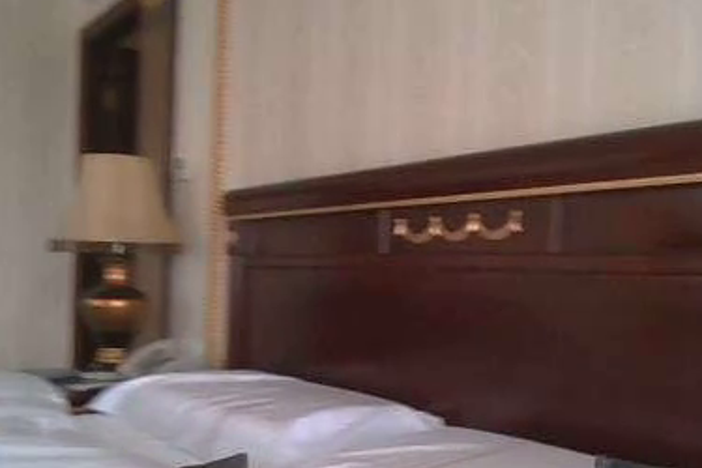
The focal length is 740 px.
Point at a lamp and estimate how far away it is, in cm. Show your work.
Location: (117, 216)
Edge pixels: (90, 330), (142, 159)
Size in pixels = √((142 - 90)² + (330 - 159)²) = 179 px
Physical size ≈ 59.3 cm
Depth = focal length · physical size / size in pixels = 740 · 59.3 / 179 = 245.2 cm
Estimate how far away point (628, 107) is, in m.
1.210
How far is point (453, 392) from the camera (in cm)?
147.3
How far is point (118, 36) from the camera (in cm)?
317.4
